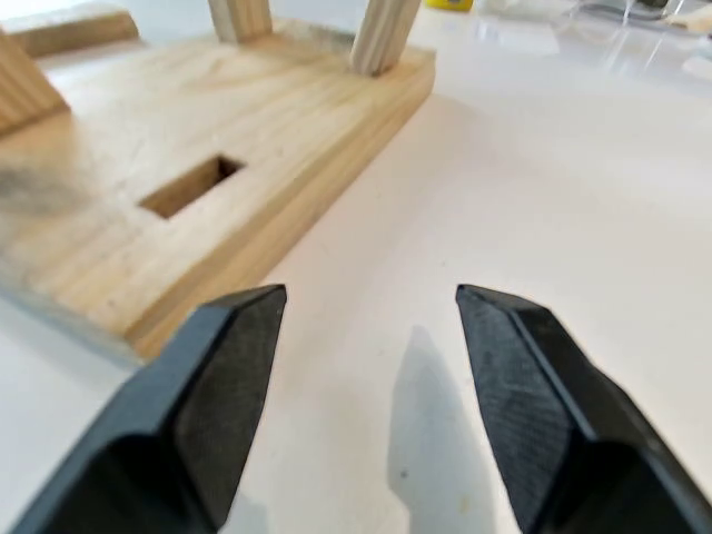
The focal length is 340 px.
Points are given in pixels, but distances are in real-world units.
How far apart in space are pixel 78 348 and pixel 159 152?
7.7 cm

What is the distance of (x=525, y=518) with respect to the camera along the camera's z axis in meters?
0.06

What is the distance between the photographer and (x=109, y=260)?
9.7 cm

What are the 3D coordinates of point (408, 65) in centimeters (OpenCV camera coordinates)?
(3.1, -14.0, 21.7)

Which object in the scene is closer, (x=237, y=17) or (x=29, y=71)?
(x=29, y=71)

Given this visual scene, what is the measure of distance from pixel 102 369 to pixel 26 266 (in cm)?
3.6

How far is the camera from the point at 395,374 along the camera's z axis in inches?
4.30

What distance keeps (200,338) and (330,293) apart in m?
0.06

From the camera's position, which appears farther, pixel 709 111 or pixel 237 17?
pixel 709 111

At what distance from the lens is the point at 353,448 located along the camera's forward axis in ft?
0.31

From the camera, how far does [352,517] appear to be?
8.5 centimetres

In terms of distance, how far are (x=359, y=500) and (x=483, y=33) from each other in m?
0.46

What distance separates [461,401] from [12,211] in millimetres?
155

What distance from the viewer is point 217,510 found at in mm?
63

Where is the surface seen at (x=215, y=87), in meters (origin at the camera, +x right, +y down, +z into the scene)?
(-0.075, -0.102, 0.176)

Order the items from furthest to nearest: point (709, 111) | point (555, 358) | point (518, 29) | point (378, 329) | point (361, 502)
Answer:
1. point (518, 29)
2. point (709, 111)
3. point (378, 329)
4. point (361, 502)
5. point (555, 358)

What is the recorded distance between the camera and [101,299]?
0.09 meters

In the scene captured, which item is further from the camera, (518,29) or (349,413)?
(518,29)

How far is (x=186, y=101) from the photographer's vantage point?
6.41 inches

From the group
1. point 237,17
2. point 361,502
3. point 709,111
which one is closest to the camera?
point 361,502

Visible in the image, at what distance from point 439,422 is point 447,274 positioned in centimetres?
5.6

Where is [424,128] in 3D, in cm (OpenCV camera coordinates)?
(4.0, -9.7, 21.1)

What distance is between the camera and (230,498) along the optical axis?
0.223 ft
